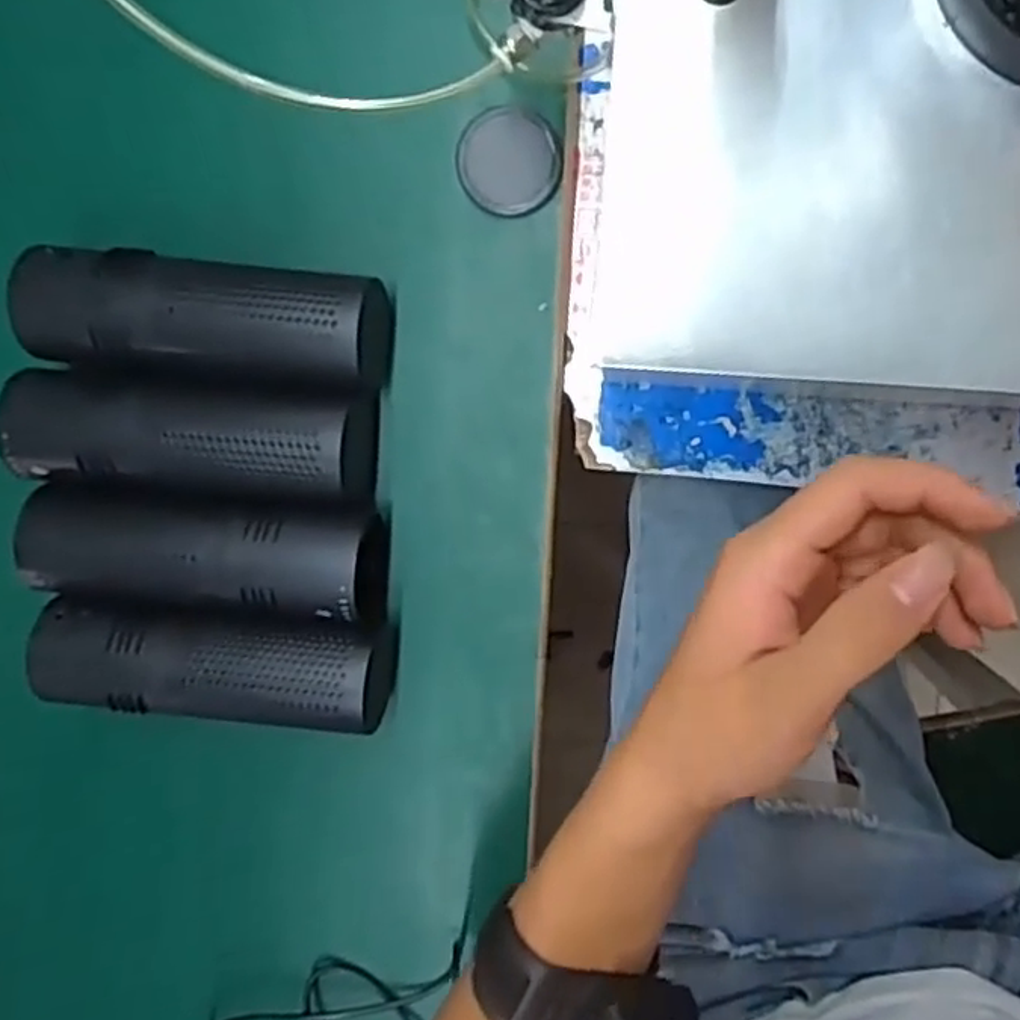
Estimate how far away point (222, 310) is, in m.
0.414
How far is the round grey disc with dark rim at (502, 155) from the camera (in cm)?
44.4
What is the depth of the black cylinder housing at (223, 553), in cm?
44.5
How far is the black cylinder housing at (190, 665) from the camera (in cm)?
44.5
